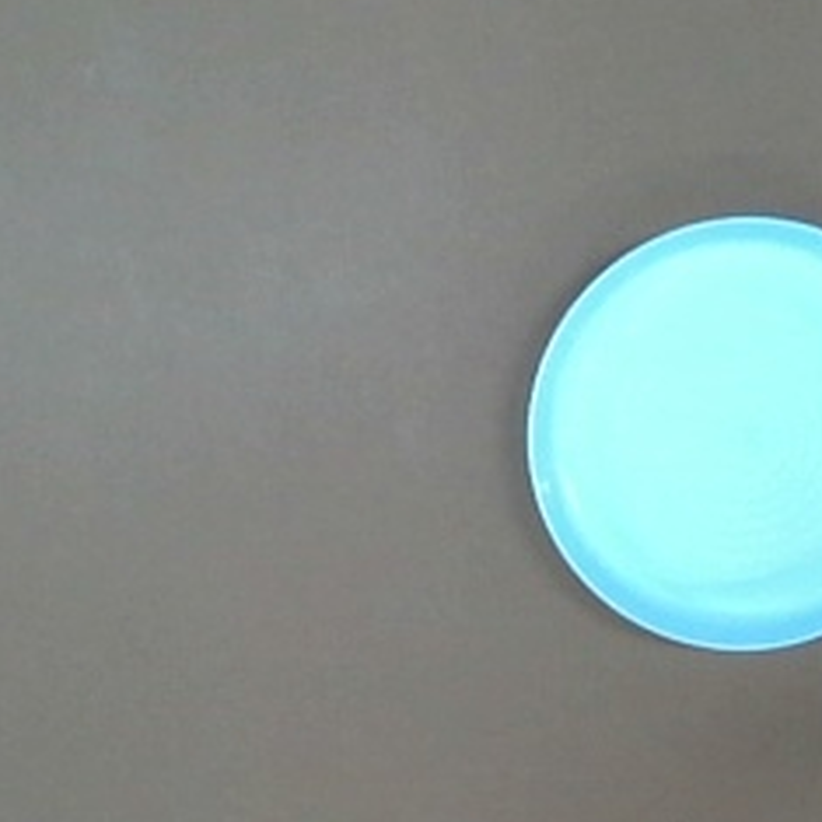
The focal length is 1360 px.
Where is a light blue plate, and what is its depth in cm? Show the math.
Location: (746, 435)
Edges: (746, 218), (746, 648)
Apparent size = 648 − 218 = 430 px
Real size ≈ 18.6 cm
Depth = focal length × real size / apparent size = 1360 × 18.6 / 430 = 58.8 cm
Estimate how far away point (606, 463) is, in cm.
60.1
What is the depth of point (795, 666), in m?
0.61
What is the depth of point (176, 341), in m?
0.61
